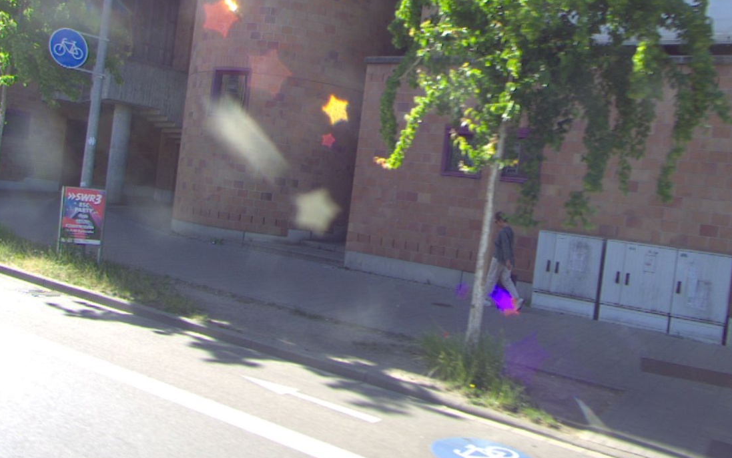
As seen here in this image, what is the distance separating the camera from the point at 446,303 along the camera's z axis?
1153cm

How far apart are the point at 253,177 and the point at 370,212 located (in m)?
3.76

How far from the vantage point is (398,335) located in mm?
8502

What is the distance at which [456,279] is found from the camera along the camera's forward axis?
43.2 feet

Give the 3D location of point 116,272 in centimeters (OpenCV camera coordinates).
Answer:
(-399, 68, 1075)

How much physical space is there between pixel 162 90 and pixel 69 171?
6443 millimetres

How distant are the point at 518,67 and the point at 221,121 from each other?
1222cm

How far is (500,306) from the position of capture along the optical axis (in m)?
11.8

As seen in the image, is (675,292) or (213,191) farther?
(213,191)

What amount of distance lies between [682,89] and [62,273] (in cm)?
879

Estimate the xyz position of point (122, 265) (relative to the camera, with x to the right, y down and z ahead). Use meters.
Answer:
(-4.28, 0.61, 11.77)

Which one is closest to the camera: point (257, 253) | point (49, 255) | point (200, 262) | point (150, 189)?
point (49, 255)

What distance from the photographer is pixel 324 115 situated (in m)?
16.6

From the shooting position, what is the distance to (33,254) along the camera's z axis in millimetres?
11836

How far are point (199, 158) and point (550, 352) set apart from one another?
37.9ft

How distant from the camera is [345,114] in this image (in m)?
16.9

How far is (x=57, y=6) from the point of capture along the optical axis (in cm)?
1213

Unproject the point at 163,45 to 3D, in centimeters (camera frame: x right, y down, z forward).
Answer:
(-800, -699, 2628)

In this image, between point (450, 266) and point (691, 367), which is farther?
point (450, 266)

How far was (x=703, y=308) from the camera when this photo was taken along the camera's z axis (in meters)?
10.4

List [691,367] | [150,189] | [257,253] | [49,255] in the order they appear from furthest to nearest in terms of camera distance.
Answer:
[150,189] > [257,253] > [49,255] > [691,367]

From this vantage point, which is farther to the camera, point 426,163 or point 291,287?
point 426,163

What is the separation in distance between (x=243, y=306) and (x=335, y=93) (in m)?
8.42
